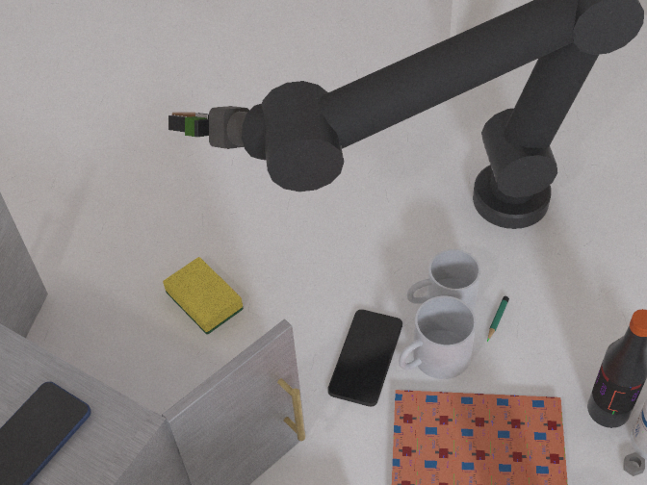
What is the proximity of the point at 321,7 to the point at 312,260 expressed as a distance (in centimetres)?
63.7

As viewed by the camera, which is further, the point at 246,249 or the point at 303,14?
the point at 303,14

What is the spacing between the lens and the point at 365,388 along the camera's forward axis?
1.38 metres

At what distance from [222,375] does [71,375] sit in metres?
0.17

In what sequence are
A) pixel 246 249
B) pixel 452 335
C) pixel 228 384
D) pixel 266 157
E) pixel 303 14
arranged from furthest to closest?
pixel 303 14
pixel 246 249
pixel 452 335
pixel 266 157
pixel 228 384

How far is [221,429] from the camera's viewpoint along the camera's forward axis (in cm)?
115.3

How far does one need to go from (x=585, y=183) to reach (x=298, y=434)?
69.9 centimetres

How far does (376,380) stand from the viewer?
1391 mm

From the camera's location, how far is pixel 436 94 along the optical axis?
1.23 meters

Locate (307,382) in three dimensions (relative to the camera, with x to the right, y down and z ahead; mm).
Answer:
(-23, 205, 1404)

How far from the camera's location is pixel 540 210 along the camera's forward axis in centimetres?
154.3

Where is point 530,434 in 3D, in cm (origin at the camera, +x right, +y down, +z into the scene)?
(28.7, 26.6, 132.1)

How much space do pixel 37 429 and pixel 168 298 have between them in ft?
1.57

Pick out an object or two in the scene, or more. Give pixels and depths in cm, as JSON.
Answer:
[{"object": "sponge", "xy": [203, 295], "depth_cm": 147.0}, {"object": "phone", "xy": [365, 358], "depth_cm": 141.5}, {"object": "mug", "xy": [452, 275], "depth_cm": 149.7}]

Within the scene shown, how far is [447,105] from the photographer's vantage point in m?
1.75

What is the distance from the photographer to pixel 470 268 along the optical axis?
1459 millimetres

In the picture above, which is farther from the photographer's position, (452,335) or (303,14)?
(303,14)

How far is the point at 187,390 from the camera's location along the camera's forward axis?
4.609 ft
